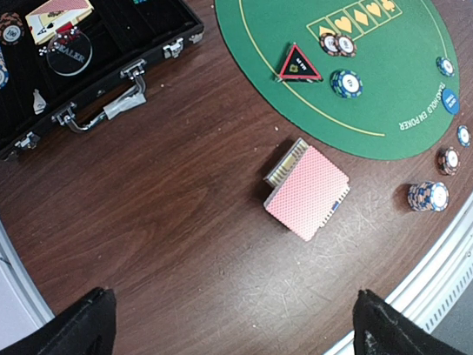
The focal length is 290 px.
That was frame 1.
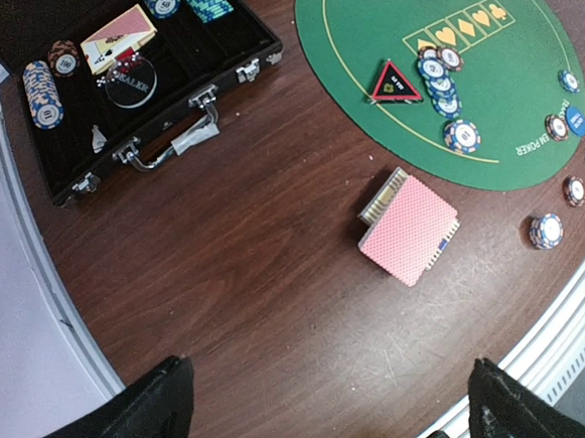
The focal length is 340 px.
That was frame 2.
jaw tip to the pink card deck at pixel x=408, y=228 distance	238 mm.
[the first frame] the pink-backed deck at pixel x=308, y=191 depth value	316 mm.
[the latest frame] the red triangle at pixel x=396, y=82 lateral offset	Right: 78 mm.
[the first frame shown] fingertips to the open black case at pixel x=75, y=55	347 mm.
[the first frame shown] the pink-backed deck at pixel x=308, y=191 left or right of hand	Right.
